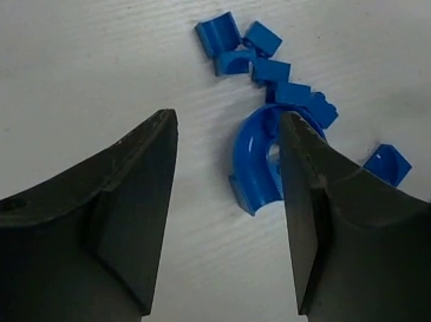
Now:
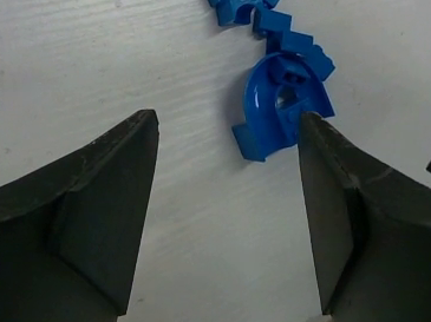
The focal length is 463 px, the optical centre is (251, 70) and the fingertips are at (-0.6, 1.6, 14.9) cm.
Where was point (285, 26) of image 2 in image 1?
[282, 76]
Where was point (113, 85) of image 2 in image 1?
[111, 137]
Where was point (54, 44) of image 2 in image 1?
[56, 99]
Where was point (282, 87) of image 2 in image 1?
[276, 139]
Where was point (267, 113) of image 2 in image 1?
[259, 166]
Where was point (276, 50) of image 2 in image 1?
[272, 101]
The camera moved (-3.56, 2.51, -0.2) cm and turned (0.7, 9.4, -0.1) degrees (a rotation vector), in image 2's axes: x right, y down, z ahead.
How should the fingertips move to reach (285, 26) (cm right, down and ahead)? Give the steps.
Match in image 1: (282, 76)
Lens distortion: small
Corrected for the turn = (282, 76) rotated by (-0.7, -9.4, 0.1) degrees = (206, 82)
Disparity in x = 206 - 285 = -79 px
Pixels from centre = 206 - 251 = -45 px
Depth = (focal length * move right - pixels from centre * move ahead) / disparity = (463 * (-3.56) - (-45) * (-0.2)) / (-79) = (-1648.28 - 9) / (-79) = -1657.28 / (-79) = 21.0 cm
Right of the camera = (x - centre x) * depth / focal length = (285 - 251) * 21.0 / 463 = 1.5 cm
Down from the camera = (y - centre y) * depth / focal length = (26 - 70) * 21.0 / 463 = -2.0 cm
Offset = (right, down, depth) - fingertips = (1.5, -2.0, 21.0) - (-0.6, 1.6, 14.9) = (2.1, -3.6, 6.1) cm
Between the fingers? no
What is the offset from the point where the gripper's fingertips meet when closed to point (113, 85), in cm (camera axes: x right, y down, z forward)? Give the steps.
Match in image 1: (111, 137)
Lens distortion: small
Corrected for the turn = (111, 137) rotated by (-0.7, -9.4, 0.1) degrees = (22, 147)
Disparity in x = 22 - 113 = -91 px
Pixels from centre = 22 - 251 = -229 px
Depth = (focal length * move right - pixels from centre * move ahead) / disparity = (463 * (-3.56) - (-229) * (-0.2)) / (-91) = (-1648.28 - 45.8) / (-91) = -1694.08 / (-91) = 18.6 cm
Right of the camera = (x - centre x) * depth / focal length = (113 - 251) * 18.6 / 463 = -5.5 cm
Down from the camera = (y - centre y) * depth / focal length = (85 - 70) * 18.6 / 463 = 0.6 cm
Offset = (right, down, depth) - fingertips = (-5.5, 0.6, 18.6) - (-0.6, 1.6, 14.9) = (-4.9, -1.0, 3.7) cm
Between the fingers? no
